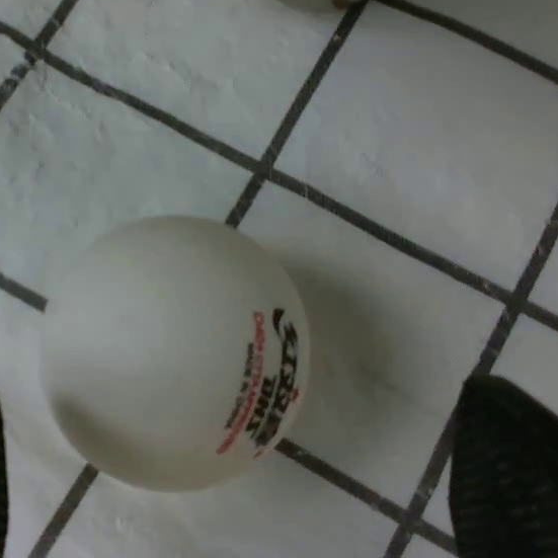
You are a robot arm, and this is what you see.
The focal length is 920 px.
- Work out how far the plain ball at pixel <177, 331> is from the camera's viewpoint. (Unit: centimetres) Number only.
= 12.0
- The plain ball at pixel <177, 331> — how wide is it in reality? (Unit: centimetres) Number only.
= 3.8
